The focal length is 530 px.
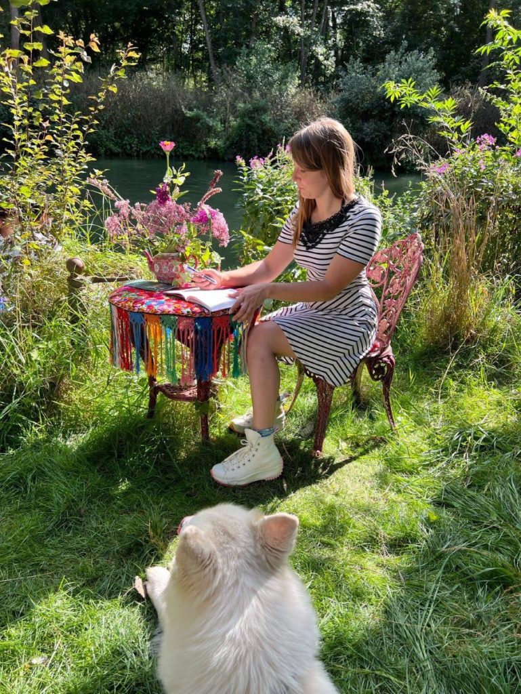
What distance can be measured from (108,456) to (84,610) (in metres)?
0.90

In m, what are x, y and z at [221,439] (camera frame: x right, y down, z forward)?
(-0.21, 0.49, 2.79)

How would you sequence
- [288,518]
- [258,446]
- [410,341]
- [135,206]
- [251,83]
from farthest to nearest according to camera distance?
[251,83]
[410,341]
[135,206]
[258,446]
[288,518]

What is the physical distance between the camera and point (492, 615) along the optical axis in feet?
5.80

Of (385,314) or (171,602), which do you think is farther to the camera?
(385,314)

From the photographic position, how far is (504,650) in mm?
1610

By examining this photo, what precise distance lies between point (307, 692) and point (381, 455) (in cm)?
175

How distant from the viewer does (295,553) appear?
2.09 meters

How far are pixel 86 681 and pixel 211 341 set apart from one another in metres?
1.33

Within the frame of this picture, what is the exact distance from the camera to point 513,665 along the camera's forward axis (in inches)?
61.9

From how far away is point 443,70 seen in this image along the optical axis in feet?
80.3

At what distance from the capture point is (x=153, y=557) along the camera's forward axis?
2045 mm

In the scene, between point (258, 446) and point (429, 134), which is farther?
point (429, 134)

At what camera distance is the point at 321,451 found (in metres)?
2.69

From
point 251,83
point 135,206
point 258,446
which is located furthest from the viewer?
point 251,83

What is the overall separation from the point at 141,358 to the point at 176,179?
90cm

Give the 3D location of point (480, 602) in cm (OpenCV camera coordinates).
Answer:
(76, 88, 182)

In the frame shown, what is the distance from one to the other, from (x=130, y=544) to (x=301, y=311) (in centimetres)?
130

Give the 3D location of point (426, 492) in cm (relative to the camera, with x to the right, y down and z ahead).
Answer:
(76, 67, 244)

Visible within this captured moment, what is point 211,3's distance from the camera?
24250mm

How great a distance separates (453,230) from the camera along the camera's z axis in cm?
359

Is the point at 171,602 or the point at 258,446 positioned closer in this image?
the point at 171,602

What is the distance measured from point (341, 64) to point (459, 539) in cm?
2645
